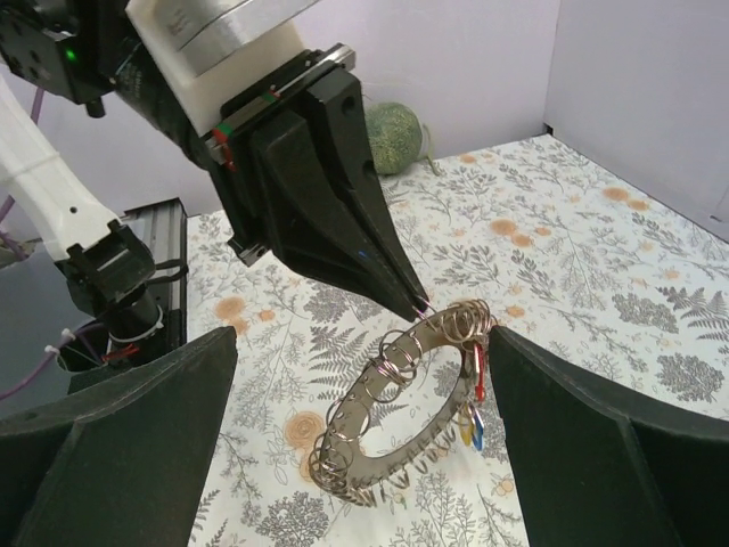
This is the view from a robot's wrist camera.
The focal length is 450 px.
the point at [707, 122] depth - 60 cm
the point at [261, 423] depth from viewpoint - 45 cm
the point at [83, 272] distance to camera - 45 cm
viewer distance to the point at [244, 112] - 17 cm
